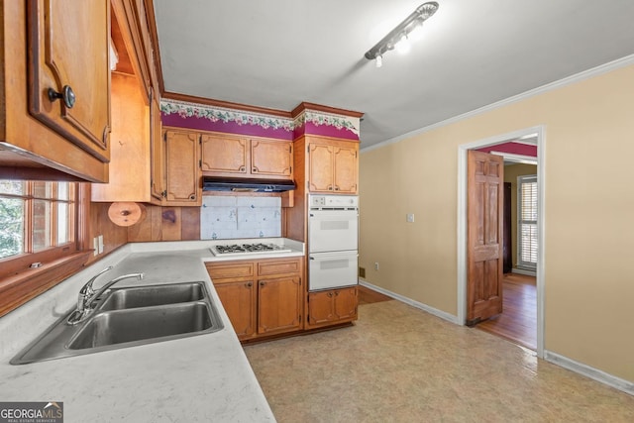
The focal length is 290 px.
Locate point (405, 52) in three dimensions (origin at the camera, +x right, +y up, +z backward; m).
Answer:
(0.59, 1.06, -1.90)

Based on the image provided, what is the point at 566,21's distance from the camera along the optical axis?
1.74 metres

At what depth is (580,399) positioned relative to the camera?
2.04 metres

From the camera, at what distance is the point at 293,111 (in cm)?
334

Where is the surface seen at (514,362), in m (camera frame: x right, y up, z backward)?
(1.76, -1.34, -2.54)

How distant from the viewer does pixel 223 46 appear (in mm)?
2037

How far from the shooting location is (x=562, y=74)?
2400 millimetres

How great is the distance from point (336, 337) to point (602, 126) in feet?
9.83

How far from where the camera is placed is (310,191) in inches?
124

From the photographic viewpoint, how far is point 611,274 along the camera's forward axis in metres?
2.21

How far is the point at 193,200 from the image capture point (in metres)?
3.02

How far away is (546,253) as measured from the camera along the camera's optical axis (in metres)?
2.61

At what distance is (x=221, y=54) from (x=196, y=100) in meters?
0.98

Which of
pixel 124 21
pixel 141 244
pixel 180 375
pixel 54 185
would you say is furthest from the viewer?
pixel 141 244

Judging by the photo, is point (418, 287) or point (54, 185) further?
point (418, 287)

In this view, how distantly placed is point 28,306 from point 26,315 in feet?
0.16

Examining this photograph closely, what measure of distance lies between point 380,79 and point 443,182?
5.56ft

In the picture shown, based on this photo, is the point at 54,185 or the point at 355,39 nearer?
the point at 54,185

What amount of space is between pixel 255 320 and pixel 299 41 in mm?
2521

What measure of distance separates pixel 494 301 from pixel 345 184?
2.46 metres

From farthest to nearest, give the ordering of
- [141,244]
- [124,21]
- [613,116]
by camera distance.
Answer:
[141,244] > [613,116] > [124,21]

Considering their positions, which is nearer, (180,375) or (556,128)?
(180,375)

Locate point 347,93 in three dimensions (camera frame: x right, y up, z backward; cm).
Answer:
(30, 116, -282)
